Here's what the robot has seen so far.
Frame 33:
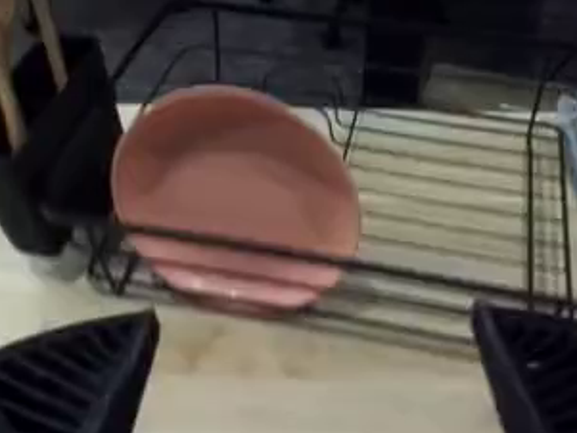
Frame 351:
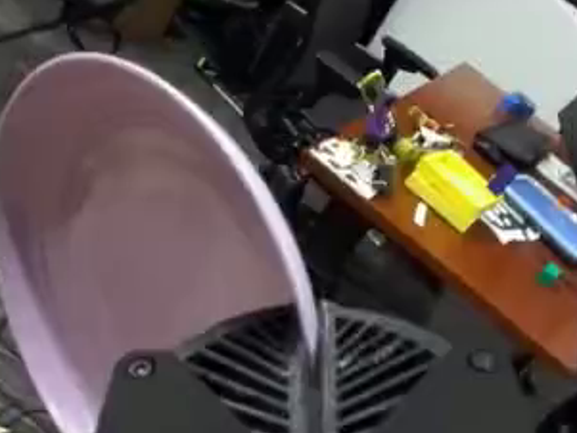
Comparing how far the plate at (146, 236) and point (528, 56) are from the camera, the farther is point (528, 56).
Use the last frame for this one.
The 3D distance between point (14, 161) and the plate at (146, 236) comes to 2.1 in.
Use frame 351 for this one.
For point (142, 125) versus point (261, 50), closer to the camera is point (142, 125).
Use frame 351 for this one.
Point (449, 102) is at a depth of 88.9 in.
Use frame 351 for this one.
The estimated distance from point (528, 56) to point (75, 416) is 135.4 in.
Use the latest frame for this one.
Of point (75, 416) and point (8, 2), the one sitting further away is point (8, 2).
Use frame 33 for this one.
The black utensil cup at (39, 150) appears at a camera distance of 19.2 in.
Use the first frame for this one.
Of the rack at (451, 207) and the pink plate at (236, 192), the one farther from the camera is the rack.
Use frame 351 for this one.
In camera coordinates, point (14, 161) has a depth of 9.6 in.
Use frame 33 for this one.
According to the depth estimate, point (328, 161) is 17.7 in from the camera.
